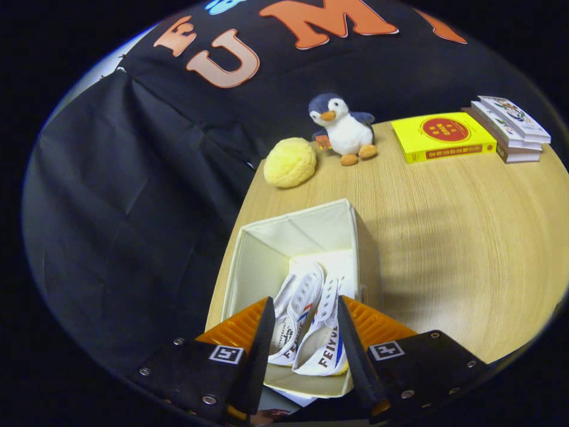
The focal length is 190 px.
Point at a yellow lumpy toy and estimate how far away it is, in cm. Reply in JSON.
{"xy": [291, 159], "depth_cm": 49.1}
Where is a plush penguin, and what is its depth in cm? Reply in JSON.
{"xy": [349, 132], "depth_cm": 43.6}
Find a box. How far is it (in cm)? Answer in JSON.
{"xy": [320, 233], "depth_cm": 31.7}
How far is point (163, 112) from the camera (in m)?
0.610
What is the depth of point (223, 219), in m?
0.984
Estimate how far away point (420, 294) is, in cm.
25.7
